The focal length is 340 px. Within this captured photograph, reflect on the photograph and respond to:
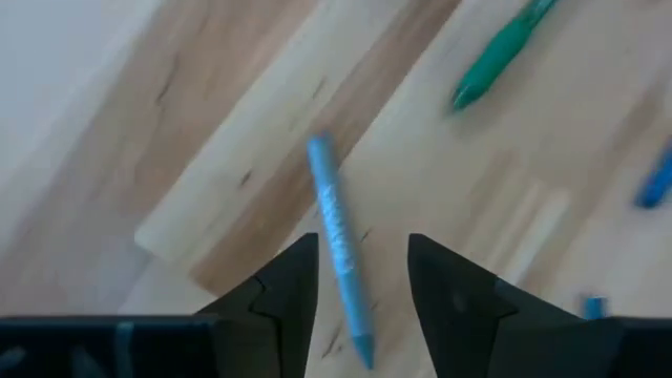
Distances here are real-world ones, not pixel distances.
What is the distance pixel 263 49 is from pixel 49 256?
102mm

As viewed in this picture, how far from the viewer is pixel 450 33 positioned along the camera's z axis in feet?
0.441

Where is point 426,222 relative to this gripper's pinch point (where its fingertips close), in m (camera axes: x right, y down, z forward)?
(0.024, -0.007, 0.022)

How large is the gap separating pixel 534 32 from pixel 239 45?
4.69 inches

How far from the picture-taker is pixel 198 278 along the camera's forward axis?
0.120m

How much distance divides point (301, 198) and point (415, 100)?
0.058m

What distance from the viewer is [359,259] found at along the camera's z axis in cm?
12.8

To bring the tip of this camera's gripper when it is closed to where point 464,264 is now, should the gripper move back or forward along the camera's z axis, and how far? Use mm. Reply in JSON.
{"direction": "back", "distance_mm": 27}

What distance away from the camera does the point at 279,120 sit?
0.125 m

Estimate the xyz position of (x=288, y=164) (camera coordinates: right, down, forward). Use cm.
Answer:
(-1.8, -1.0, 12.5)

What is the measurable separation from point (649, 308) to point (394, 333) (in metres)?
0.113

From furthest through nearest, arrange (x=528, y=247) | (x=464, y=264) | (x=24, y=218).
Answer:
(x=528, y=247), (x=24, y=218), (x=464, y=264)

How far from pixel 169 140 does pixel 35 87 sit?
4.7 cm

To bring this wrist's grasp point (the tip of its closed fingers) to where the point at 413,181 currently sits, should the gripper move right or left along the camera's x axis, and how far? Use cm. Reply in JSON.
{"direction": "right", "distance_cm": 1.9}

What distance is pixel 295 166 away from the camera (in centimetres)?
12.5

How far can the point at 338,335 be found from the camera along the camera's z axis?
12.6 cm

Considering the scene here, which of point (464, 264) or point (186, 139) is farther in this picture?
point (186, 139)

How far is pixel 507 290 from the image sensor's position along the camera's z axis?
6.9 cm

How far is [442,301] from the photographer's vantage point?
0.260 ft

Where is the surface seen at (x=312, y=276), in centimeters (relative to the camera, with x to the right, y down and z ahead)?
(-0.7, 2.2, 8.7)

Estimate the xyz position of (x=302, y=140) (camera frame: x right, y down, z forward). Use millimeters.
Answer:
(-13, -19, 126)

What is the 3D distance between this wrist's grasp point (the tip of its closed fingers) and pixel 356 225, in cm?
2.0

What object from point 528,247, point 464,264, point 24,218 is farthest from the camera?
point 528,247

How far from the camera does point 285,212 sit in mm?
124

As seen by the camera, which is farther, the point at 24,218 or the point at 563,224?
the point at 563,224

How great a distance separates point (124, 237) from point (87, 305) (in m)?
0.025

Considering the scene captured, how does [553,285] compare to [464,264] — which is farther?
[553,285]
